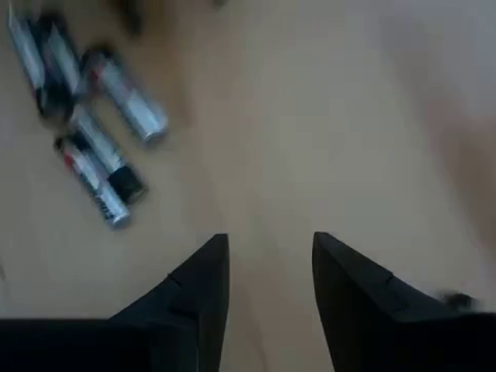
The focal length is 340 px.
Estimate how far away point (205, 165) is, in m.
0.144
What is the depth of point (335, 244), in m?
0.093
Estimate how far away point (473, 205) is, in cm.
15.9
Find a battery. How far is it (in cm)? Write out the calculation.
Pixel: (116, 212)
Edge pixels: (62, 137), (123, 223)
Size in the image = √((123 − 62)² + (223 − 137)²) = 105 px
Actual size ≈ 4.2 cm
Depth = focal length × actual size / size in the image = 340 × 4.2 / 105 = 13.6 cm
